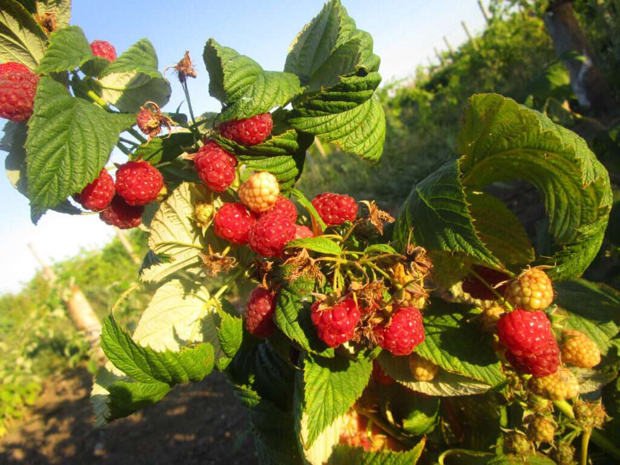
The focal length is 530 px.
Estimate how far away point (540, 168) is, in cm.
18.5
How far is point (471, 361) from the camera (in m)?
0.187
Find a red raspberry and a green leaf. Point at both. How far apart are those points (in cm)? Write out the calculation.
Red raspberry: at (530, 342), depth ≈ 17.4 cm
Green leaf: at (545, 168), depth ≈ 18.4 cm
Offset across the image ≈ 5.9 cm
Depth offset = 18.4 - 17.4 = 1.0 cm
Total distance = √(offset across the image² + depth offset²) = √(5.9² + 1.0²) = 6.0 cm
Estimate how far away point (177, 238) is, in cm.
20.8
